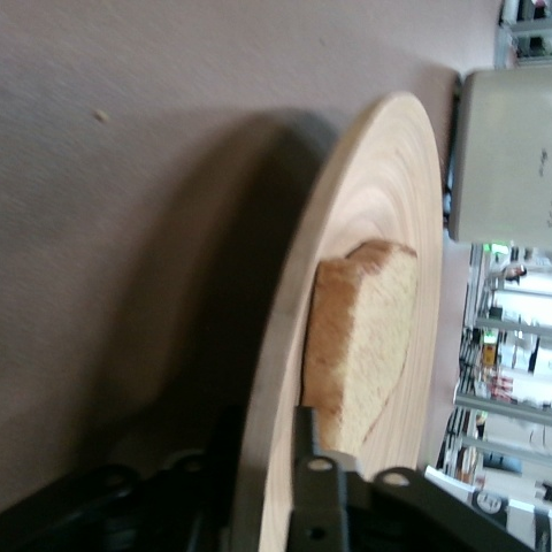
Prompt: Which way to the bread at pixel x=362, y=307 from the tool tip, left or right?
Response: right

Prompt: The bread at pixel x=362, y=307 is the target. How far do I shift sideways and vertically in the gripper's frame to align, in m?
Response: right: 0.039 m, then up: 0.048 m

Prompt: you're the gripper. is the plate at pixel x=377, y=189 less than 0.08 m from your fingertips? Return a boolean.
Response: false

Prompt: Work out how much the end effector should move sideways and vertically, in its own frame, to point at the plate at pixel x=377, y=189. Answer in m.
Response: right: 0.054 m, then up: 0.104 m

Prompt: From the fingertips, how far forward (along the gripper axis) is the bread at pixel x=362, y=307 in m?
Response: 0.034 m

